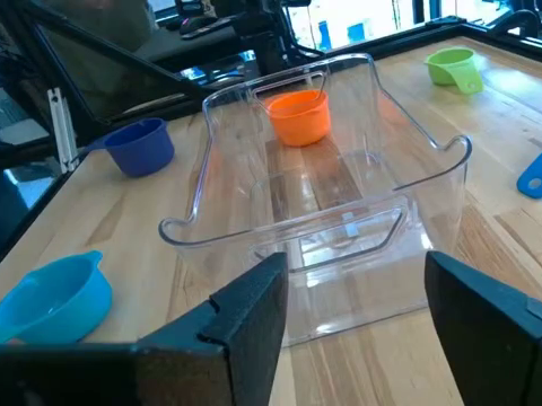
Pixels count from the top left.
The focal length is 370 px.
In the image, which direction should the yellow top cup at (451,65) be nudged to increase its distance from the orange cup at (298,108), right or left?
Right

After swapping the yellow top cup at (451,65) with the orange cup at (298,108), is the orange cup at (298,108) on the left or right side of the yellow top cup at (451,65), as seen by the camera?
Right

